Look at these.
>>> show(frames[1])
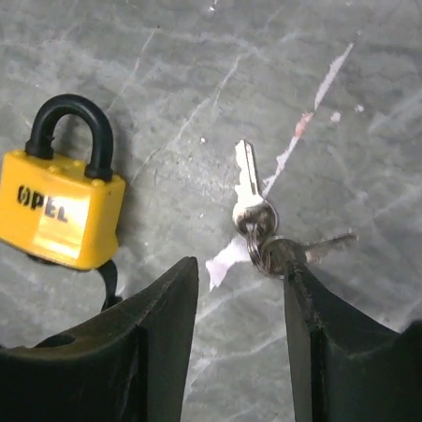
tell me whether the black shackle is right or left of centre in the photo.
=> left
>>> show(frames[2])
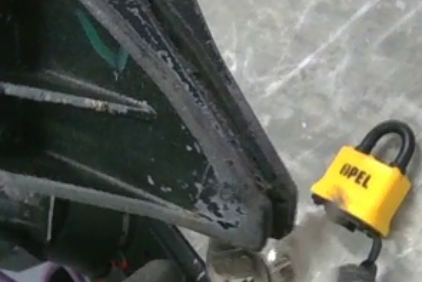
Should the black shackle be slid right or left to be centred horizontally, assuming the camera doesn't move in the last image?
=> left
